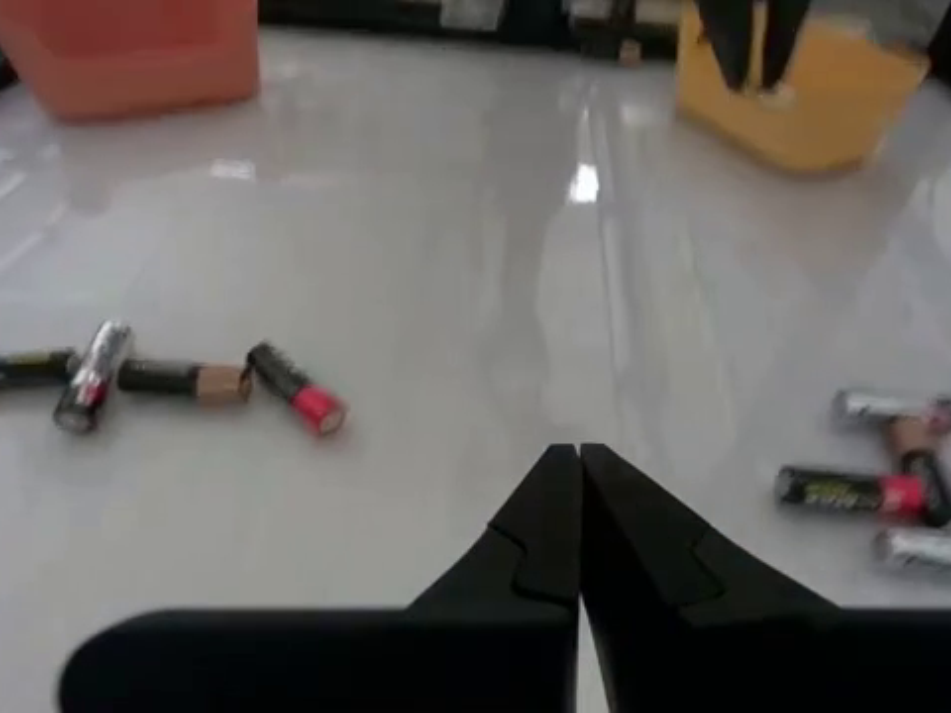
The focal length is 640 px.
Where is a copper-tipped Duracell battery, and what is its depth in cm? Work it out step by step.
Position in the image: (216, 385)
Endpoints: (117, 376), (250, 387)
Size in the image = √((250 - 117)² + (387 - 376)²) = 133 px
Physical size ≈ 5.1 cm
Depth = focal length · physical size / size in the image = 640 · 5.1 / 133 = 24.5 cm
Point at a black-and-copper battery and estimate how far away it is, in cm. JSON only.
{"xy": [314, 403], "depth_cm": 24.3}
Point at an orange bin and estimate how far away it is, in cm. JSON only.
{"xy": [115, 58], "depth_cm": 39.5}
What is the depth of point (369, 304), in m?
0.30
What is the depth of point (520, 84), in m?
0.50
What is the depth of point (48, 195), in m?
0.35
